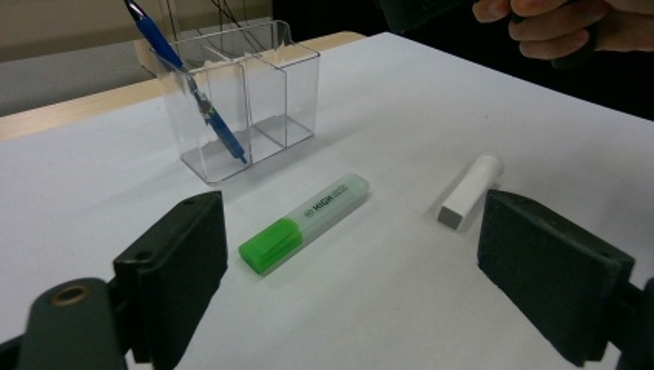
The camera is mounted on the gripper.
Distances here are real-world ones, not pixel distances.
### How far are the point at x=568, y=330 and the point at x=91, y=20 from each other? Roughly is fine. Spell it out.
one hundred seventy-one centimetres

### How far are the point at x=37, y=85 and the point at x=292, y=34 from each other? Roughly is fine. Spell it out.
one hundred thirty-nine centimetres

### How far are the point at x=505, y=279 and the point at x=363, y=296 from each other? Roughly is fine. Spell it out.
fourteen centimetres

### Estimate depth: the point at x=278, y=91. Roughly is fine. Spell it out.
twenty-eight centimetres

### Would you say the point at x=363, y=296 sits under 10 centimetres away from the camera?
nope

